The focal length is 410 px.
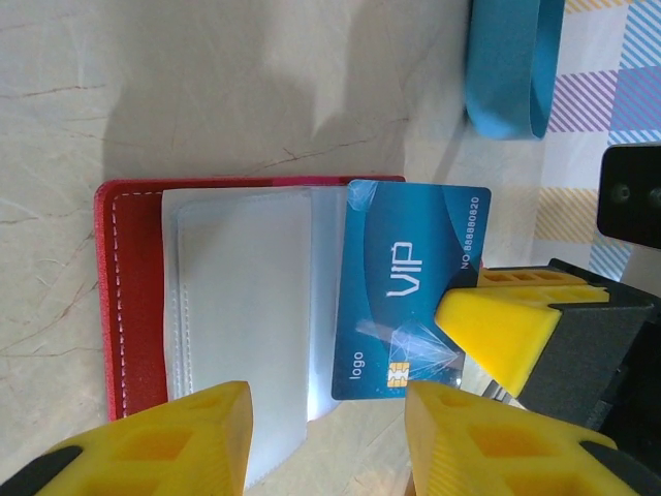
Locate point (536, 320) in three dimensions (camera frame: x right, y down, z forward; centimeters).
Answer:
(7.2, 2.4, 13.6)

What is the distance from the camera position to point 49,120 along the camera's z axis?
0.085m

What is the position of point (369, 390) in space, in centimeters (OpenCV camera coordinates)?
(1.7, 5.5, 15.7)

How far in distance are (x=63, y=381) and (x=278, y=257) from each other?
0.065 m

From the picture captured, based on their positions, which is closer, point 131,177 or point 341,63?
point 131,177

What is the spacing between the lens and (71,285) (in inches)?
3.65

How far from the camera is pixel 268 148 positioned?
0.138 metres

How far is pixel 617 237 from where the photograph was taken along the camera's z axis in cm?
18.0

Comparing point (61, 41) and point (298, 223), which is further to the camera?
point (298, 223)

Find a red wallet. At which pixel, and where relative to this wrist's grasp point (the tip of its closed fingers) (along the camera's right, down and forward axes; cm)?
[129, 289], offset (-4.8, -2.5, 0.5)

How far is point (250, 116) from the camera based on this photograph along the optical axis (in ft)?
0.424

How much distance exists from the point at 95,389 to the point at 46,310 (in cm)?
2.5

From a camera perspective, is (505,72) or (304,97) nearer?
(304,97)

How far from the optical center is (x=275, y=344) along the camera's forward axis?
13.5 cm

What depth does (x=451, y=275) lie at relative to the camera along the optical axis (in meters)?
0.152

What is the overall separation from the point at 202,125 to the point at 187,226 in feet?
0.107

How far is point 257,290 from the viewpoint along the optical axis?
0.408ft

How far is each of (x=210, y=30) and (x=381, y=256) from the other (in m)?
0.089

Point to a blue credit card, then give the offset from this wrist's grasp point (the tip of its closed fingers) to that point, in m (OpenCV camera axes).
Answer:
(407, 279), offset (0.030, -0.024, 0.056)
